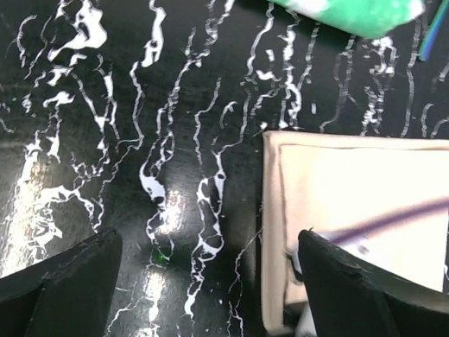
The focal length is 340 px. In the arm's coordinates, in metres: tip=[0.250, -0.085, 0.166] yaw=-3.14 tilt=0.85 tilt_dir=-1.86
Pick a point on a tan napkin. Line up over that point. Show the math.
Tan napkin: pixel (327, 182)
Spot straight below the gripper: (156, 204)
Offset right in the picture ≈ 0.174 m
Offset up in the picture ≈ 0.021 m
Picture right, in the arm's axes = (cos(yaw), sin(yaw)) = (cos(-3.14), sin(-3.14)) = (-1.000, -0.002)
Picture up, in the arm's axes = (-sin(yaw), cos(yaw)) = (0.002, -1.000)
Move = offset right × picture right + offset up × picture up = 0.174 × (-1.000, -0.002) + 0.021 × (0.002, -1.000) = (-0.174, -0.021) m
New position = tip + move = (0.250, -0.085) + (-0.174, -0.021) = (0.076, -0.106) m
Distance to move = √((-0.174)² + (-0.021)²) = 0.175 m
Lined up before the move (within 0.02 m)? 0.175 ≥ 0.02, so no
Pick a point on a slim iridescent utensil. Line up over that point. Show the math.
Slim iridescent utensil: pixel (425, 50)
Spot straight below the gripper: (156, 204)
Offset right in the picture ≈ 0.305 m
Offset up in the picture ≈ 0.174 m
Picture right, in the arm's axes = (cos(yaw), sin(yaw)) = (cos(-3.14), sin(-3.14)) = (-1.000, -0.002)
Picture up, in the arm's axes = (-sin(yaw), cos(yaw)) = (0.002, -1.000)
Move = offset right × picture right + offset up × picture up = 0.305 × (-1.000, -0.002) + 0.174 × (0.002, -1.000) = (-0.305, -0.175) m
New position = tip + move = (0.250, -0.085) + (-0.305, -0.175) = (-0.055, -0.260) m
Distance to move = √((-0.305)² + (-0.175)²) = 0.352 m
Lined up before the move (within 0.02 m)? 0.352 ≥ 0.02, so no
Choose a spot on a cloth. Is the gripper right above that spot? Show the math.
Cloth: pixel (365, 9)
Spot straight below the gripper: (156, 204)
Offset right in the picture ≈ 0.187 m
Offset up in the picture ≈ 0.183 m
Picture right, in the arm's axes = (cos(yaw), sin(yaw)) = (cos(-3.14), sin(-3.14)) = (-1.000, -0.002)
Picture up, in the arm's axes = (-sin(yaw), cos(yaw)) = (0.002, -1.000)
Move = offset right × picture right + offset up × picture up = 0.187 × (-1.000, -0.002) + 0.183 × (0.002, -1.000) = (-0.187, -0.183) m
New position = tip + move = (0.250, -0.085) + (-0.187, -0.183) = (0.063, -0.268) m
Distance to move = √((-0.187)² + (-0.183)²) = 0.262 m
Lined up (within 0.02 m)? 0.262 ≥ 0.02, so no
